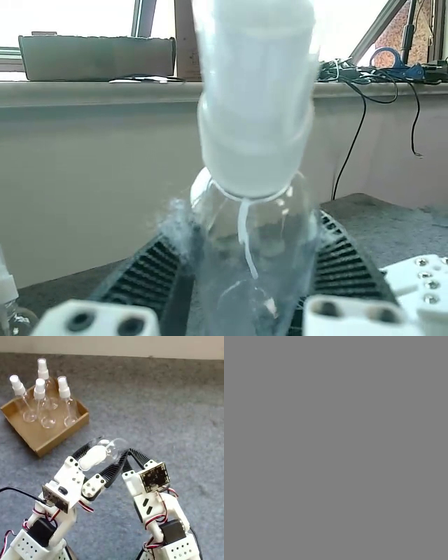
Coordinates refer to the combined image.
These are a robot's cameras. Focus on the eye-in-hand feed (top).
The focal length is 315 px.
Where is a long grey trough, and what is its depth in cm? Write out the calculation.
Position in the image: (95, 57)
Endpoints: (22, 57), (175, 57)
Size in pixels = 175 − 22 = 153 px
Actual size ≈ 20.2 cm
Depth = focal length × actual size ÷ size in pixels = 315 × 20.2 ÷ 153 = 41.6 cm
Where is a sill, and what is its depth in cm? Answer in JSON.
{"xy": [106, 90], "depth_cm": 44.6}
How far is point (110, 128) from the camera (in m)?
0.46
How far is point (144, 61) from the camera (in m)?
0.46
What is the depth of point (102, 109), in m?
0.45
